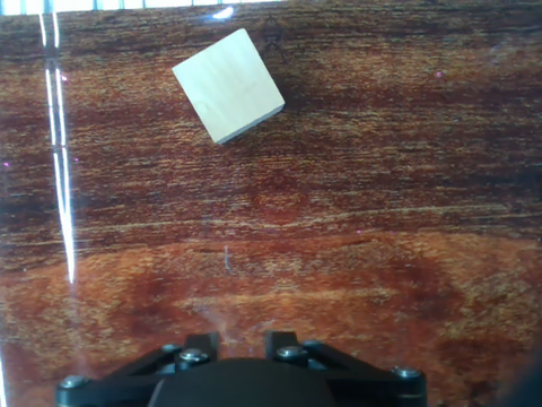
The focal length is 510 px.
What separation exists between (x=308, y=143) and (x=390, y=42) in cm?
10.4

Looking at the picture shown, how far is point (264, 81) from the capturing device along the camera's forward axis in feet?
1.180

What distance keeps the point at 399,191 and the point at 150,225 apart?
8.22 inches

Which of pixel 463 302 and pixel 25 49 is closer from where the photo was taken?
pixel 25 49

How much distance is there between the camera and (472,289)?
1.438 ft

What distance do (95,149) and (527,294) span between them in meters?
0.380

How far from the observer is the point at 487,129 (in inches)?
16.81

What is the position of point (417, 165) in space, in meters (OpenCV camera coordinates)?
(0.121, -0.031, 0.427)

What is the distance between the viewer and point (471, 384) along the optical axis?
1.461 feet

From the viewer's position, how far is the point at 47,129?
411 mm

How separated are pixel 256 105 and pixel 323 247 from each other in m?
0.137

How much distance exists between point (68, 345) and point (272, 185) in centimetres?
21.9

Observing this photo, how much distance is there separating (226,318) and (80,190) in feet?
0.530

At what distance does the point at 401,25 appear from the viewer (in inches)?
16.42

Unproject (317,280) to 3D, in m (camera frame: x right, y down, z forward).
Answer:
(0.039, 0.065, 0.432)

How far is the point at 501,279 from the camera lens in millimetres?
439

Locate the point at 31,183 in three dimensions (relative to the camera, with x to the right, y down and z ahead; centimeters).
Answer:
(-19.8, -1.6, 41.4)

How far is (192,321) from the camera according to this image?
43.1 centimetres

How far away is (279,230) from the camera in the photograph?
42.7 cm
